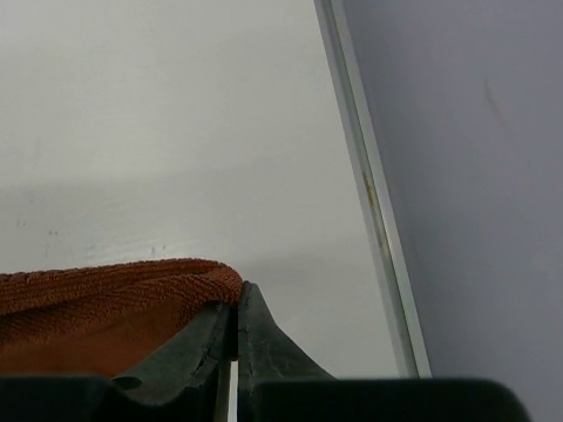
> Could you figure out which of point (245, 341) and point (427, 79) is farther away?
point (427, 79)
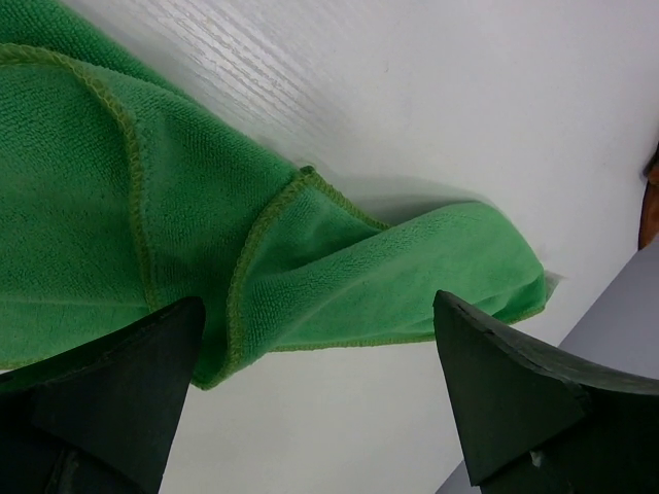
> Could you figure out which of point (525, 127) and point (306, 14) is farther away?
point (525, 127)
